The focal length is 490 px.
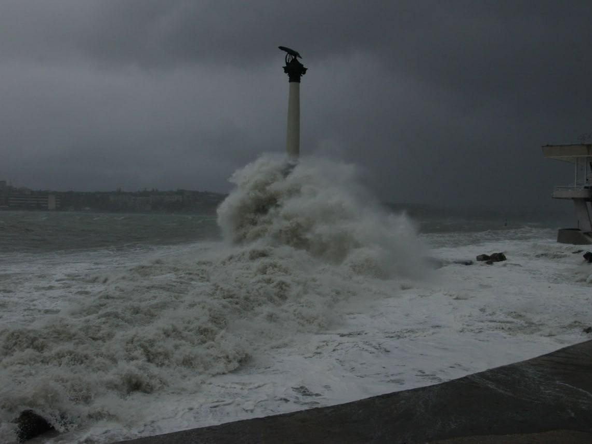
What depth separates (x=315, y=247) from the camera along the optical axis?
50.4ft

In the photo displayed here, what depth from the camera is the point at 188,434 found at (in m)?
3.98

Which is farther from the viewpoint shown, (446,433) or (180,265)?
(180,265)

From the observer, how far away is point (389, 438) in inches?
153

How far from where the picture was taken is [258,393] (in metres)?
4.92

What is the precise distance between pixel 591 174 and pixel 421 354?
2492cm

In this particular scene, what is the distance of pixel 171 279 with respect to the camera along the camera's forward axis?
968cm

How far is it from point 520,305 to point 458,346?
10.6 ft

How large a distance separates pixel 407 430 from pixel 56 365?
11.6 feet

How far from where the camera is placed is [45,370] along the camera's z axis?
4886mm

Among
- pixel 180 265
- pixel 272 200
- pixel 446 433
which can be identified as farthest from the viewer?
pixel 272 200

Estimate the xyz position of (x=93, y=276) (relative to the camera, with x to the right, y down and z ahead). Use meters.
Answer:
(-4.43, 1.19, 10.84)

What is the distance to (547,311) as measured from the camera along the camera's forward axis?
28.5 feet

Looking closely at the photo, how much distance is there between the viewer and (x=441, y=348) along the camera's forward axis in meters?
6.46

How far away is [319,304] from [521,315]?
3.45m

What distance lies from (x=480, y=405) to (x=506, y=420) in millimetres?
338

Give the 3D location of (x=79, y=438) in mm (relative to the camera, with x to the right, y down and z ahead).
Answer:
(-1729, 1724, 3959)

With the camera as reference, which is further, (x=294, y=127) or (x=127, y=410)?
(x=294, y=127)

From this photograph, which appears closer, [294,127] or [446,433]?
[446,433]

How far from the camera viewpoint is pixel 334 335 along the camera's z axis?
7.23m

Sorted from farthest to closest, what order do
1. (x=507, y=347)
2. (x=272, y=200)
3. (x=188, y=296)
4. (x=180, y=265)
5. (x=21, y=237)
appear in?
1. (x=21, y=237)
2. (x=272, y=200)
3. (x=180, y=265)
4. (x=188, y=296)
5. (x=507, y=347)

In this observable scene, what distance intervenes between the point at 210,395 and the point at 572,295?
8746 mm

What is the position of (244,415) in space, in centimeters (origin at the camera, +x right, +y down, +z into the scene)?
(-46, 171, 437)
